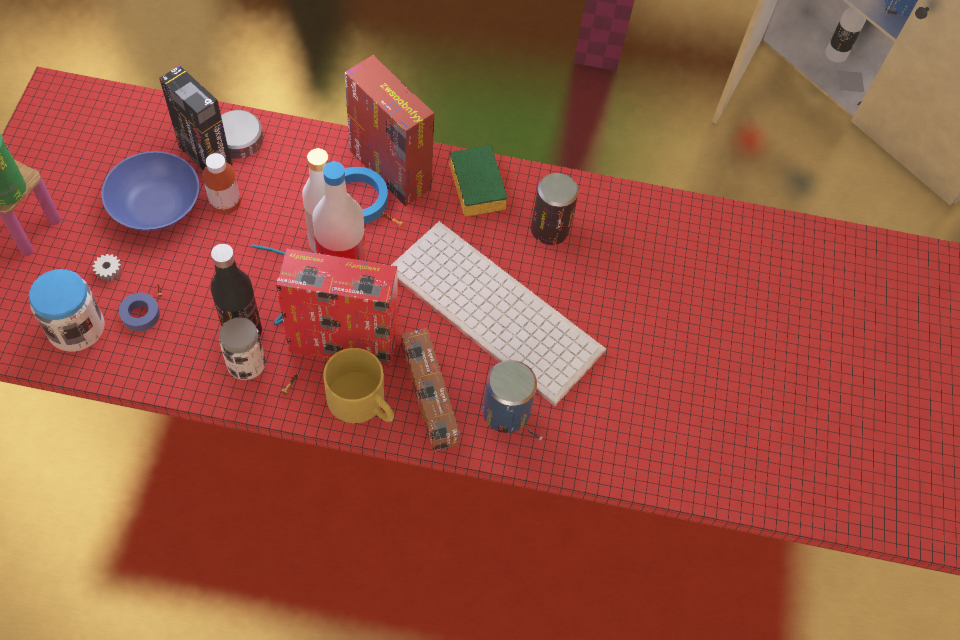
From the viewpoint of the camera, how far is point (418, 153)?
1775 millimetres

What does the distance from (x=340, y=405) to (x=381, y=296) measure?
191 mm

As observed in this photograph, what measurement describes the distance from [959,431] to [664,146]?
1.264 metres

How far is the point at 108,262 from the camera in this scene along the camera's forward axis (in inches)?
69.55

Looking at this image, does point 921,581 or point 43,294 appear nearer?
point 43,294

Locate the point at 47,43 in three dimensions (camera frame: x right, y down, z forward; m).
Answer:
(-1.117, -0.714, 2.837)

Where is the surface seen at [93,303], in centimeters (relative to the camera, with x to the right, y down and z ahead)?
(-58.6, -2.5, 166.4)

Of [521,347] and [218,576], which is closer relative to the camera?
[521,347]

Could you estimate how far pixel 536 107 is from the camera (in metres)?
2.836

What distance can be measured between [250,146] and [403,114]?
0.323m

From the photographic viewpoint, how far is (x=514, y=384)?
160.5 cm

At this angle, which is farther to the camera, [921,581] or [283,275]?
[921,581]

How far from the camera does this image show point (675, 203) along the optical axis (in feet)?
6.283

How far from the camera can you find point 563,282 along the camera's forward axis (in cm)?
182.3

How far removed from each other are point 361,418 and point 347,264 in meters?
0.248

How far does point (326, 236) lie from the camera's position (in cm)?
162.0

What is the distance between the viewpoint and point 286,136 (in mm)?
1932
